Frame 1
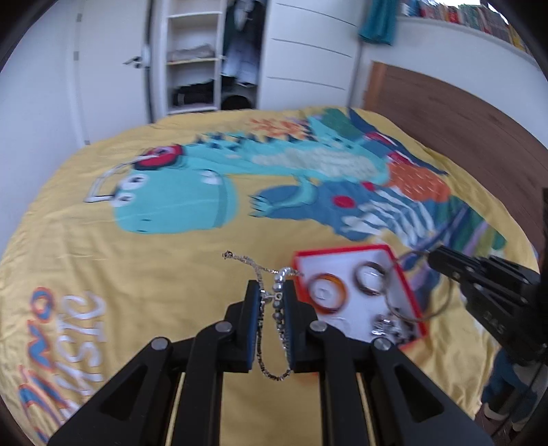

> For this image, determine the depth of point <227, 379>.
23.2 centimetres
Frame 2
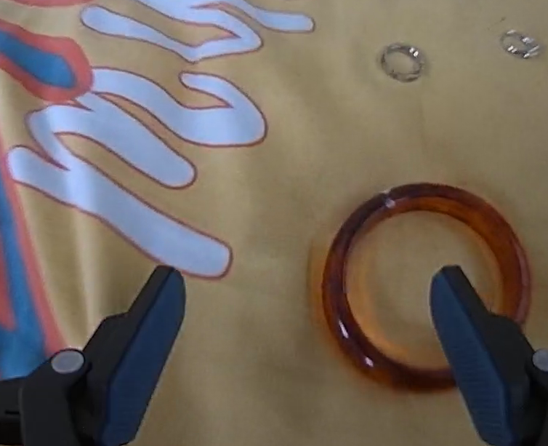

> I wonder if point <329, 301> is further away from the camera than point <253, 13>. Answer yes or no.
No
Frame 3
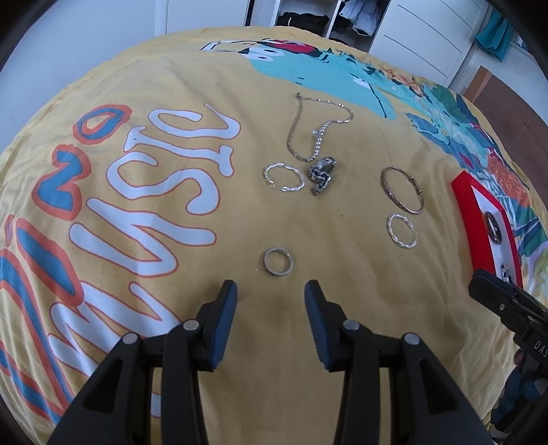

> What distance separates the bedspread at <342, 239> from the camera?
16.5 centimetres
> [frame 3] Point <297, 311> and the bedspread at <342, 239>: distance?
7.1 centimetres
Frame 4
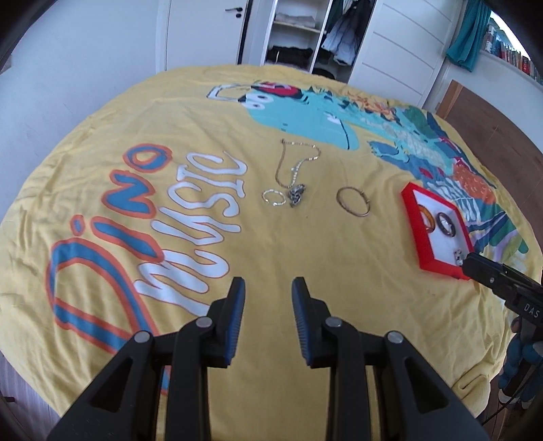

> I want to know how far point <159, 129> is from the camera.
38.3 centimetres
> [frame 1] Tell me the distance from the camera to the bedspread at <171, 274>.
33.3 centimetres
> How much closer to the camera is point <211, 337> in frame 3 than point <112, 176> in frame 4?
21.6 centimetres
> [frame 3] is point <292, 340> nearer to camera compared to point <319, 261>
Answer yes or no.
Yes
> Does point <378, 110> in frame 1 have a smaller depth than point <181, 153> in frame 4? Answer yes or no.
No
